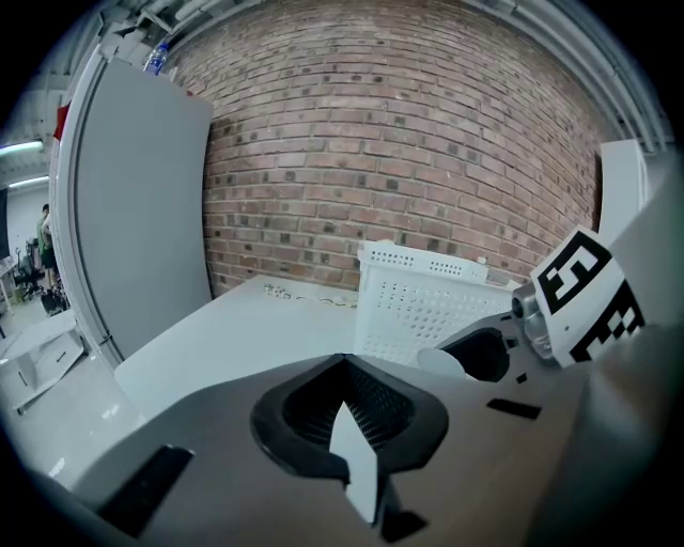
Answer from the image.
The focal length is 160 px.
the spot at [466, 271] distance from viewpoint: 418 millimeters
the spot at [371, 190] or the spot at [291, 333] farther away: The spot at [371, 190]
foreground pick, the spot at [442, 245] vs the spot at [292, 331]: The spot at [292, 331]
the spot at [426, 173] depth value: 456 millimeters
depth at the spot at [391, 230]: 541 millimeters
